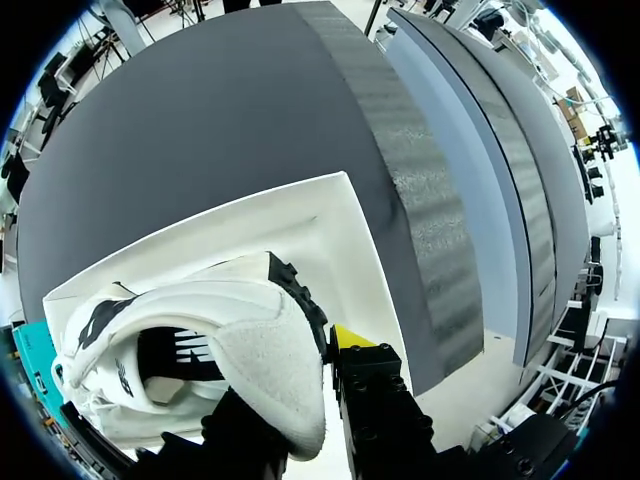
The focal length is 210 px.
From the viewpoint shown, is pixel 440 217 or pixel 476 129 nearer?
pixel 440 217

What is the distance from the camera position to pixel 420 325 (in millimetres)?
260

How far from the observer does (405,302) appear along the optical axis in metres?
0.259

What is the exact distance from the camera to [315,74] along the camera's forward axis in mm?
269

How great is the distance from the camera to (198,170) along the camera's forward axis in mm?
239

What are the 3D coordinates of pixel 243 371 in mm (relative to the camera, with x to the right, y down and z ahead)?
(-26, 44, 60)

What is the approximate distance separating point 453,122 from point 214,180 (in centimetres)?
63.0

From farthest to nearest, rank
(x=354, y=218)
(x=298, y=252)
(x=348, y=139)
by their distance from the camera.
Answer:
1. (x=348, y=139)
2. (x=298, y=252)
3. (x=354, y=218)

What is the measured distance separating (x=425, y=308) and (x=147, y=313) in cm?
30.6

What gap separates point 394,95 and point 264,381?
1.345ft

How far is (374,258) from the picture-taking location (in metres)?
0.111

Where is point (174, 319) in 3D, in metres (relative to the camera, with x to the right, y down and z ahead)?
(-0.057, 0.030, 0.066)

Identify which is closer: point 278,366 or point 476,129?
point 278,366

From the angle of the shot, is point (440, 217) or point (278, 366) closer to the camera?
point (278, 366)

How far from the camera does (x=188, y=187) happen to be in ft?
0.774

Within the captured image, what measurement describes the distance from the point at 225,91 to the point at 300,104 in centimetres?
13.1

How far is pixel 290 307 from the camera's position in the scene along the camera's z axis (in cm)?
8.6

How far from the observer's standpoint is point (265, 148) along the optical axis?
0.251 metres

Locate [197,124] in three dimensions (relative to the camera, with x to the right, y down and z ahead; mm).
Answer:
(-182, -182, 242)

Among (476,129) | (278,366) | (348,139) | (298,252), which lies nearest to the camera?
(278,366)

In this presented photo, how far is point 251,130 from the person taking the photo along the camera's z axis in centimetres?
25.0

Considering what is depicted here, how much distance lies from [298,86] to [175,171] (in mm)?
226

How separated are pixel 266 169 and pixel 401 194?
18.2cm
